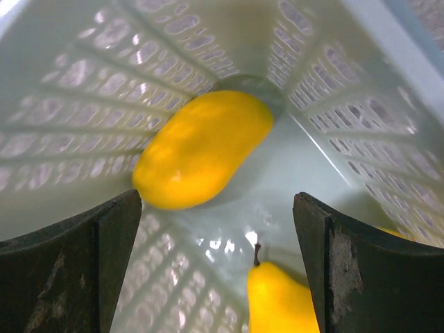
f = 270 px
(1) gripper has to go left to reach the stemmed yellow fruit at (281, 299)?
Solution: no
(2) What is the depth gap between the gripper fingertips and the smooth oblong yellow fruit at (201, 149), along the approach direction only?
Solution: 1.9 in
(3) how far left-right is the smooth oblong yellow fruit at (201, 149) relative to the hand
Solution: 0.6 in left
